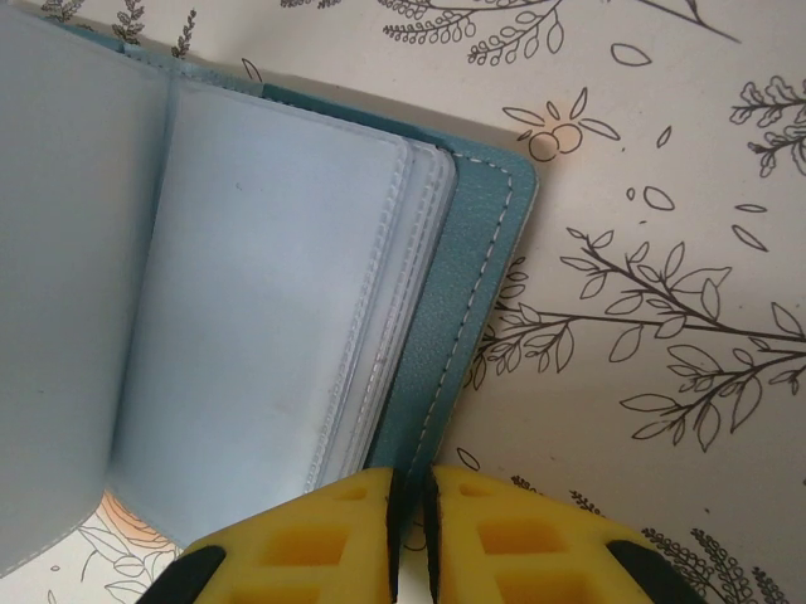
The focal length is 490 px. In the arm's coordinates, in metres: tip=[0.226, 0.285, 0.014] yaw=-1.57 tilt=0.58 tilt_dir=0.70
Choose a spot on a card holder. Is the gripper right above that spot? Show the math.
Card holder: at (466, 316)
Where the gripper would land: (412, 488)
Gap right in the image ≈ 0.012 m
Gap up in the image ≈ 0.033 m
Image right, in the arm's axes = (cos(yaw), sin(yaw)) = (cos(-1.57), sin(-1.57)) = (0.001, -1.000)
Image up, in the arm's axes = (-sin(yaw), cos(yaw)) = (1.000, 0.001)
Move = gap right × image right + gap up × image up = 0.012 × (0.001, -1.000) + 0.033 × (1.000, 0.001) = (0.033, -0.012) m
Target = tip + move = (0.226, 0.285) + (0.033, -0.012) = (0.259, 0.273) m
Length of the move = √(0.033² + (-0.012)²) = 0.035 m
Lined up (within 0.02 m)? 0.035 ≥ 0.02, so no
